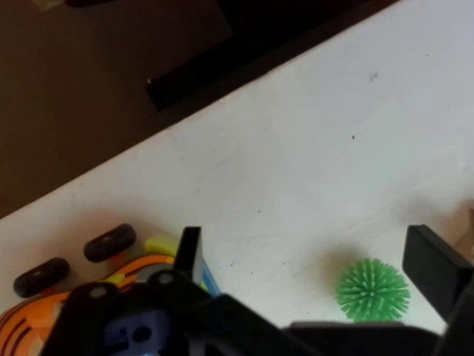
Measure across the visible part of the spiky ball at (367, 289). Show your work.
Actual span ≈ 3.9 cm
Edge pixels: (336, 290), (408, 288)
Apparent span = sqrt((408 - 336)^2 + (290 - 288)^2) = 72 px
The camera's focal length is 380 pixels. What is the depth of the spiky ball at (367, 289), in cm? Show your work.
Depth = focal length * actual span / apparent span = 380 * 3.9 / 72 = 20.6 cm
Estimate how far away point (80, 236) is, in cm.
22.6
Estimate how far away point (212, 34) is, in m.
1.050
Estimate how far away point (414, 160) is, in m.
0.229
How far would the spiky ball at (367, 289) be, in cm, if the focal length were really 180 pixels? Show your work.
Depth = focal length * actual span / apparent span = 180 * 3.9 / 72 = 9.8 cm
